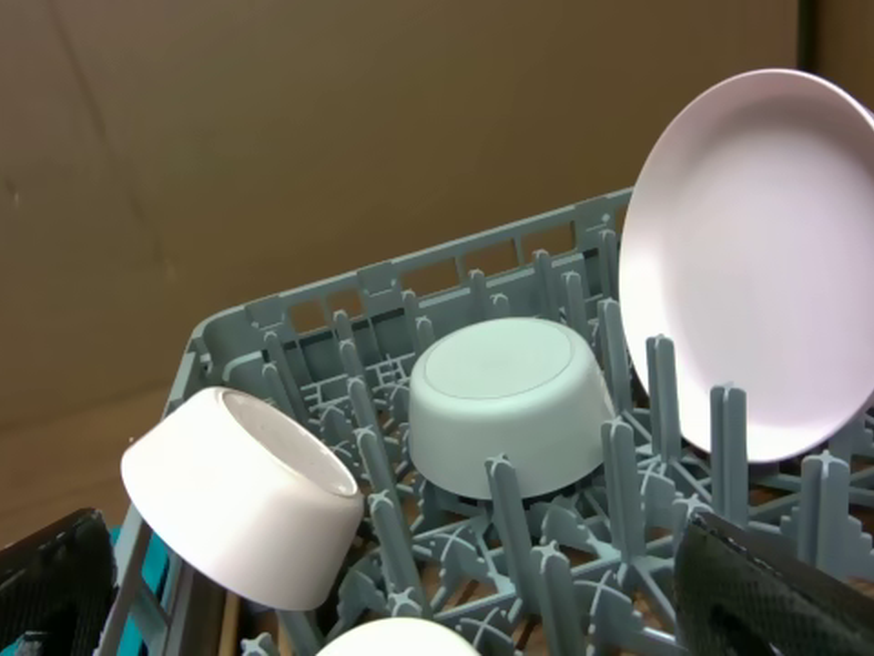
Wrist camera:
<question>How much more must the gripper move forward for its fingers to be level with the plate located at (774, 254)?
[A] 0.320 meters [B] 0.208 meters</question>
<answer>[B]</answer>
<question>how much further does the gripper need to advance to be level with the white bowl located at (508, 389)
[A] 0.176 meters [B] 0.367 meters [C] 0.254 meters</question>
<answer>[A]</answer>
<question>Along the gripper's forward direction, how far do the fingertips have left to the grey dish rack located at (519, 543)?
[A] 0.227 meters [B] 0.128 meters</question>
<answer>[B]</answer>
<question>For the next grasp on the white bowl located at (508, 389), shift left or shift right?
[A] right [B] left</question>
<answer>[A]</answer>
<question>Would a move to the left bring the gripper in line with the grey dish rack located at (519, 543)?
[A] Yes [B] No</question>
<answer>[B]</answer>
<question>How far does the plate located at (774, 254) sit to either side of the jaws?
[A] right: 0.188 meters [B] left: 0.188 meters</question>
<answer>[A]</answer>
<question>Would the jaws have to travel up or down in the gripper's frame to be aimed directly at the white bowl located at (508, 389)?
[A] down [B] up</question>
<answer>[A]</answer>
